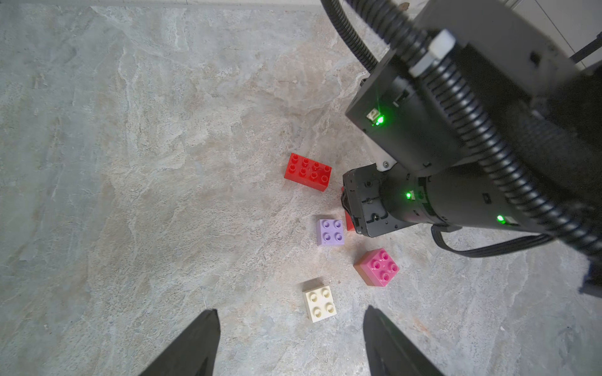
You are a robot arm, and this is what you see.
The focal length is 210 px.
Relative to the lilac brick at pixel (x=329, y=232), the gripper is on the left.
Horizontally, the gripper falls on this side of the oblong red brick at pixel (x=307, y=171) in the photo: left
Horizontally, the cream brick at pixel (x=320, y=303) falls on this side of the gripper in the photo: right
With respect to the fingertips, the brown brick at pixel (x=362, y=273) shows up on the right side of the frame.
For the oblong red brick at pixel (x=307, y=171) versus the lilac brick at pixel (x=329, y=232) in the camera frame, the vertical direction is up.
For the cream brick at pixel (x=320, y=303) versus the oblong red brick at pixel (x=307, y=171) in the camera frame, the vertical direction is down.
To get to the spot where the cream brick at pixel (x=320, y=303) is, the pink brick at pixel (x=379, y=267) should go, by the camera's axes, 7.0 centimeters to the left, 3.8 centimeters down and 0.1 centimeters back.
